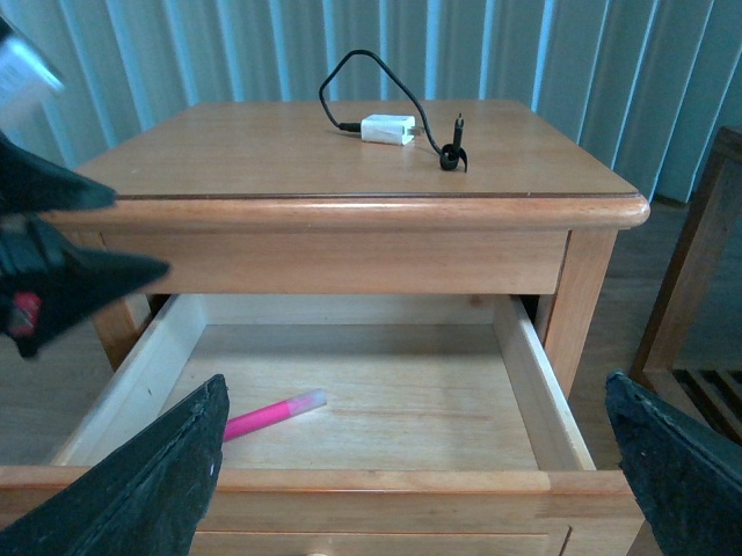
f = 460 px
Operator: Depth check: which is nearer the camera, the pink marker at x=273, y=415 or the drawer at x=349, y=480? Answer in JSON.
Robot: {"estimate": "drawer"}
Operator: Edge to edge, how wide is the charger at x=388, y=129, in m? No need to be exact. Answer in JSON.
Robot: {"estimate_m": 0.03}
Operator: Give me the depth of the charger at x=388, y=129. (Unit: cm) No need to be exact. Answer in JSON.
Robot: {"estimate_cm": 46}
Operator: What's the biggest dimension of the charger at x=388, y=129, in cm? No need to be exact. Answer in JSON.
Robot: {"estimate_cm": 5}
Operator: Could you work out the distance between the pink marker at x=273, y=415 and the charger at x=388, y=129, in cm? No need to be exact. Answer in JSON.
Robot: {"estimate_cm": 30}
